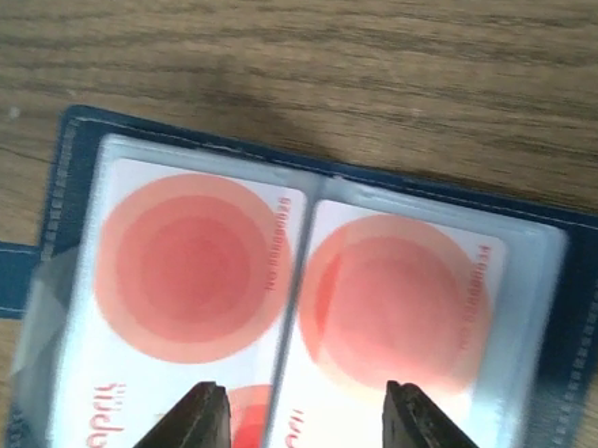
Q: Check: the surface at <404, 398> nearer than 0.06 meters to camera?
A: no
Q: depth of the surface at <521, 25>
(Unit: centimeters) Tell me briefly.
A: From where the picture was taken, the surface at <521, 25> is about 14.3 centimeters away.
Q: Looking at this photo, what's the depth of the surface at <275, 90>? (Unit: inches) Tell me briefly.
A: Measured from the camera, the surface at <275, 90> is 6.8 inches away.
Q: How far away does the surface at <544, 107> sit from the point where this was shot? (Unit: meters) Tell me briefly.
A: The z-distance from the camera to the surface at <544, 107> is 0.141 meters.
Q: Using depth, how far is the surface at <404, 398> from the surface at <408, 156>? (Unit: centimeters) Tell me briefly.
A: The surface at <404, 398> and the surface at <408, 156> are 8.5 centimeters apart.
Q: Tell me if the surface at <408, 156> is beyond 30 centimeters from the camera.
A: no
